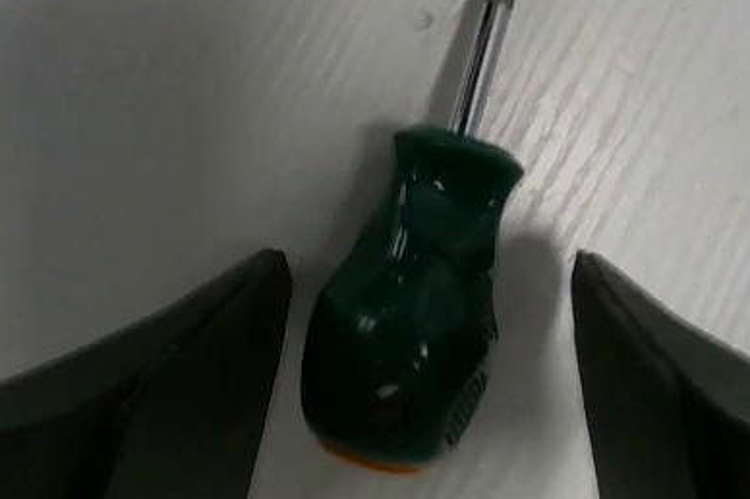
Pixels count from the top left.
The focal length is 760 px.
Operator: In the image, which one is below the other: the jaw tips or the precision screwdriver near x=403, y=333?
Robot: the precision screwdriver near x=403, y=333
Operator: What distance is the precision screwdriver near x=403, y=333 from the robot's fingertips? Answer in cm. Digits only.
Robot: 3
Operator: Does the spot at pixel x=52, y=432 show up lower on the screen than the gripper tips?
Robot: yes
